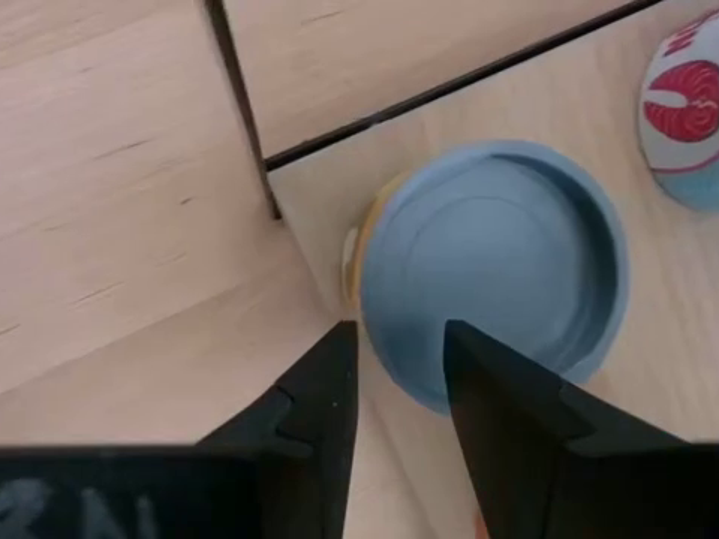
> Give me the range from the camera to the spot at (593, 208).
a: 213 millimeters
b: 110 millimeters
b
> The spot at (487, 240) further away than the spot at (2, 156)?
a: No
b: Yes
a
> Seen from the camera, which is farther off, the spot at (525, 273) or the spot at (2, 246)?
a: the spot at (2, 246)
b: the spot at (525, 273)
a
